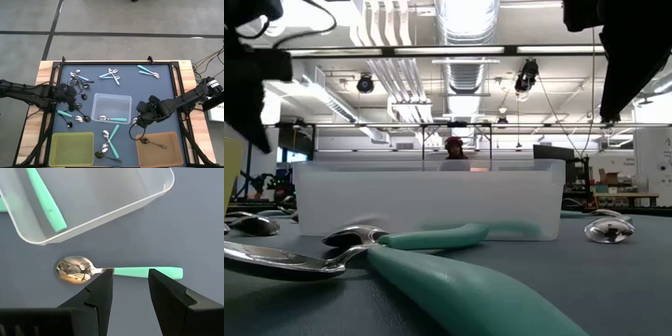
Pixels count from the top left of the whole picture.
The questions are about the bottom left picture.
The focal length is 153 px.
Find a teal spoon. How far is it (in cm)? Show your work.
Pixel: (116, 269)
Endpoints: (56, 269), (182, 269)
Span in pixels = 182 - 56 = 126 px
Real span ≈ 19.0 cm
Depth = focal length * real span / span in pixels = 153 * 19.0 / 126 = 23.1 cm
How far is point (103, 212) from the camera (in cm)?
23.3
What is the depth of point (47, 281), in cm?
21.3
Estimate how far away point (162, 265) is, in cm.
24.3
